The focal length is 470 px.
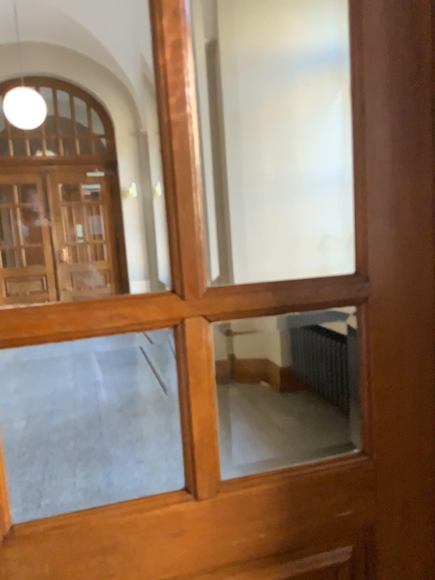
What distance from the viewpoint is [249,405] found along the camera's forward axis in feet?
13.2

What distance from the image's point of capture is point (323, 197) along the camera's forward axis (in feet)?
14.5

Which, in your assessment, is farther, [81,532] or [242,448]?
[242,448]

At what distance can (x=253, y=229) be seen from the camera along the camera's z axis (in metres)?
4.56

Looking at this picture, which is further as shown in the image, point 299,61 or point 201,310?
point 299,61

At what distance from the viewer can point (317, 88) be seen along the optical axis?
14.0ft

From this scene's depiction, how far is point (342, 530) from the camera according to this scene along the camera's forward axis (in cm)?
99

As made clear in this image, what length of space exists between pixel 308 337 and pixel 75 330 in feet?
10.7

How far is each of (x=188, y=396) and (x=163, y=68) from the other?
22.7 inches

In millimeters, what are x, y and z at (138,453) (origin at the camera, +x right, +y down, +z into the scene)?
(-549, 1188, 3314)

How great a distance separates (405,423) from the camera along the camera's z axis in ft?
3.28

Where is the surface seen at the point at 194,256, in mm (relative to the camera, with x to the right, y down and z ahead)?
(-38, -49, 833)

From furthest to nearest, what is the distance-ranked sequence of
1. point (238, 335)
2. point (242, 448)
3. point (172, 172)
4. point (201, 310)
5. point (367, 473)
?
point (238, 335) → point (242, 448) → point (367, 473) → point (201, 310) → point (172, 172)

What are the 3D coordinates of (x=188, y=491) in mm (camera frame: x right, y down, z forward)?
(-54, 396, 901)

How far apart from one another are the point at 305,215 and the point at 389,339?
143 inches

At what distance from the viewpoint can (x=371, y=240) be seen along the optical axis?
926 millimetres

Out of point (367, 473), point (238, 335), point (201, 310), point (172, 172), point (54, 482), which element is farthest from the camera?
point (238, 335)

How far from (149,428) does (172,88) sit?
325 cm

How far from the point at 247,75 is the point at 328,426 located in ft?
10.3

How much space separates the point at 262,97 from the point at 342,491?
4022 mm

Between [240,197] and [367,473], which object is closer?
[367,473]

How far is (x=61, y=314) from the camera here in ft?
2.57

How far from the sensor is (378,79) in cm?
90
